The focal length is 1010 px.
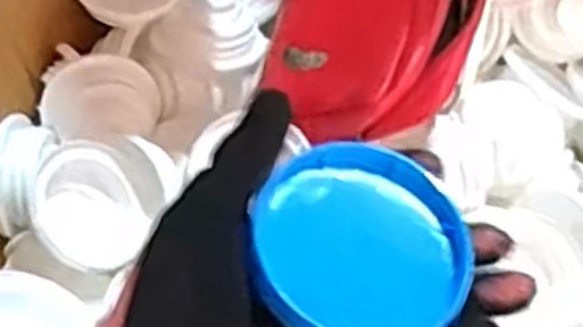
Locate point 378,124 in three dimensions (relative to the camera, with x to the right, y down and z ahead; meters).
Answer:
(0.049, -0.022, 0.579)

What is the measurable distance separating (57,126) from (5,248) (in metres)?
0.082

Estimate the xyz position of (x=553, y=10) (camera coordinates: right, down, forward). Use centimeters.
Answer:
(16.9, -10.0, 67.4)

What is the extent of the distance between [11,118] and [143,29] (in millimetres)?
113

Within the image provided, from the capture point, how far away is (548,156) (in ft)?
2.230

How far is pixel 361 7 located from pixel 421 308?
287 mm

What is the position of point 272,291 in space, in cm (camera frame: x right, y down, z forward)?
(-0.7, 4.5, 36.1)

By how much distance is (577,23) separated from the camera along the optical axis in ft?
2.214

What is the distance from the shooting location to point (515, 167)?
0.670m

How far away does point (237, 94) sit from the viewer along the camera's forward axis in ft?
2.154

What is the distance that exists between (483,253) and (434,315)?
0.106ft

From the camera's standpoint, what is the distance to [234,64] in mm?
653

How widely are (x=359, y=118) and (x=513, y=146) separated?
139mm

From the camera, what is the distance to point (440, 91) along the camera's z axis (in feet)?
1.910

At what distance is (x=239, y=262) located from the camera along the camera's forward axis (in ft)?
1.205

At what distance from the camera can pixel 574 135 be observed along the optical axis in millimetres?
723

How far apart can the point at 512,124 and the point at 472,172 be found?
0.076 meters

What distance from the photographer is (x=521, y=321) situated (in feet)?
2.024
